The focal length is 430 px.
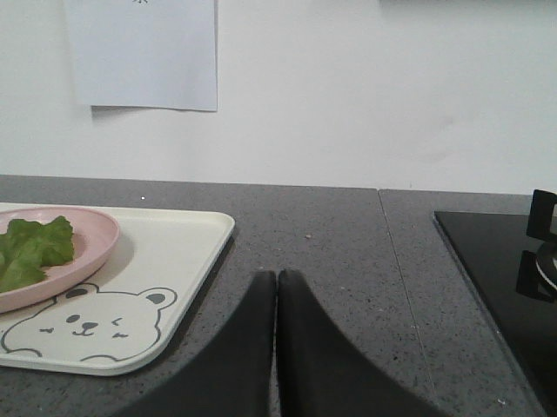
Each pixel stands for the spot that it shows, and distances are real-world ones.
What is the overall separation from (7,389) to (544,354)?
1.130 feet

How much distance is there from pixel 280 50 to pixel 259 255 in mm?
318

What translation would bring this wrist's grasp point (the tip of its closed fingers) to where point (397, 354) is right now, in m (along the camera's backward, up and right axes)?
(-0.175, -0.078, 0.081)

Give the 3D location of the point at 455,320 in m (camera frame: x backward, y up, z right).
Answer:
(-0.334, -0.096, 0.136)

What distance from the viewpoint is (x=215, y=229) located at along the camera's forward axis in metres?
0.493

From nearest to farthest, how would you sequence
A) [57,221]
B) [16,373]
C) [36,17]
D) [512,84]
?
[16,373], [57,221], [512,84], [36,17]

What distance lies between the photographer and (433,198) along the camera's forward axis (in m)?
0.608

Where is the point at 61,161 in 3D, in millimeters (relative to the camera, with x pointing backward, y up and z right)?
(-709, 57, -354)

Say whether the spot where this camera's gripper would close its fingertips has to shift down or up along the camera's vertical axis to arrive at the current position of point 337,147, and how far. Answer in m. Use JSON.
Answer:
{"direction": "up", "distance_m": 0.103}

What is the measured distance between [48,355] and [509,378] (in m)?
0.303

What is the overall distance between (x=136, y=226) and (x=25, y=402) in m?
0.262

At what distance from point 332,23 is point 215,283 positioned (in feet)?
1.300

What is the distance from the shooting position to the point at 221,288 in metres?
0.376

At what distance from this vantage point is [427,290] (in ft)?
1.224

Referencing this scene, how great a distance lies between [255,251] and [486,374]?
0.775 feet

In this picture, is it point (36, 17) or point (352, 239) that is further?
point (36, 17)

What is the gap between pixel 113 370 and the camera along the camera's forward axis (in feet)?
0.902

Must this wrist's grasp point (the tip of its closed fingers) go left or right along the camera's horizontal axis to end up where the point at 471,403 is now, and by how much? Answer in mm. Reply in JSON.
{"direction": "right", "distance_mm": 113}

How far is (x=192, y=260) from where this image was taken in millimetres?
422

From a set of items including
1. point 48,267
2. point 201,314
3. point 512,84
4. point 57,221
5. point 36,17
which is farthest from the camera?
point 36,17

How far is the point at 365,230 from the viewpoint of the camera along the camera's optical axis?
1.628ft

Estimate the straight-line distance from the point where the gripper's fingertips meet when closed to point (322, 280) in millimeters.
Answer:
276

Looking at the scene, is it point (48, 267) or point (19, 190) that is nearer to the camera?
point (48, 267)

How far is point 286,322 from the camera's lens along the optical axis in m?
0.090

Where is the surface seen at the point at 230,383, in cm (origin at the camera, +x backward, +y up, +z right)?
(-6.6, -2.9, -0.7)

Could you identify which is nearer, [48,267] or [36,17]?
[48,267]

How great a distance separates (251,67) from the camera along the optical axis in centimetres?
62.2
